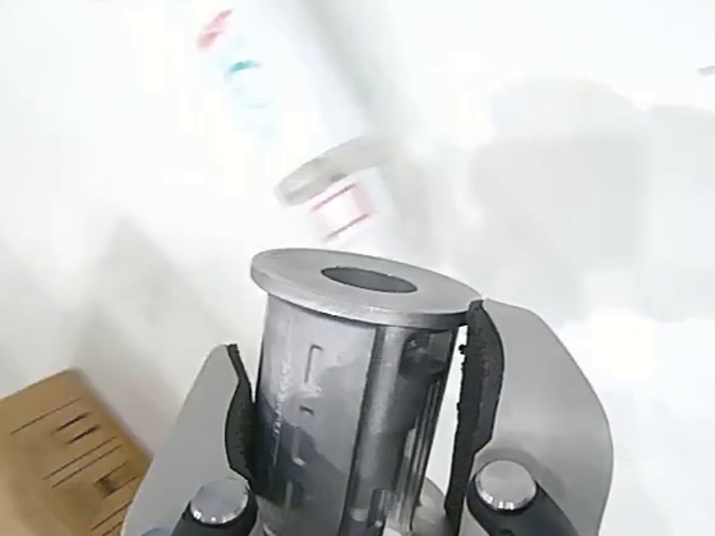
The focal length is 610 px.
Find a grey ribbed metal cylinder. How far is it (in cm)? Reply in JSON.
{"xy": [355, 331], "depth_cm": 10.4}
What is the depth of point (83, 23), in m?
0.259
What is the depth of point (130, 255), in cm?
30.9
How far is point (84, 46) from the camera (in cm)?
26.5
